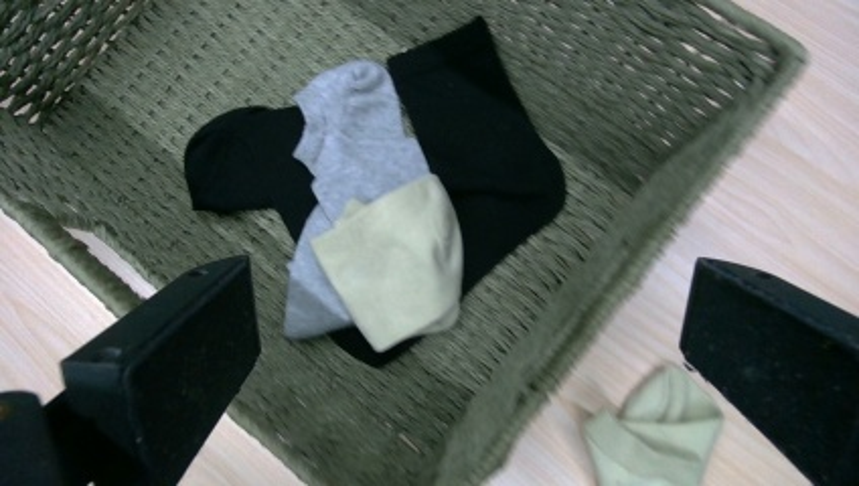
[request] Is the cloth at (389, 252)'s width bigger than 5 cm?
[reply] yes
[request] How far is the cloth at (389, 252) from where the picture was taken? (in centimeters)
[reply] ~25.7 cm
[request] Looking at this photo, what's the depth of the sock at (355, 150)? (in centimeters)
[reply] ~28.3 cm
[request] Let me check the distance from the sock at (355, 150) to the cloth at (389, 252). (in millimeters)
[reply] ~74 mm
